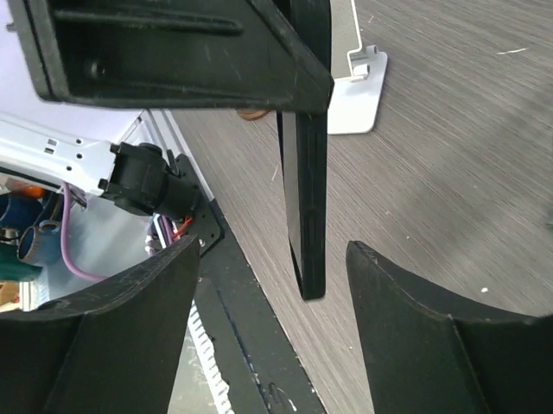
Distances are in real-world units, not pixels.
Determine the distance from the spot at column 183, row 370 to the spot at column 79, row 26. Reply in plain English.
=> Straight-line distance, the spot at column 183, row 370 to the spot at column 79, row 26: 45.7cm.
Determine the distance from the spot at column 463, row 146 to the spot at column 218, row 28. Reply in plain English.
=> Straight-line distance, the spot at column 463, row 146 to the spot at column 218, row 28: 31.2cm.
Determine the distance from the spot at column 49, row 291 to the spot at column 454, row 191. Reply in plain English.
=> Straight-line distance, the spot at column 49, row 291 to the spot at column 454, row 191: 80.3cm.
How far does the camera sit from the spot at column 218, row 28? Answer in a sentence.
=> The depth at the spot at column 218, row 28 is 9.7cm.
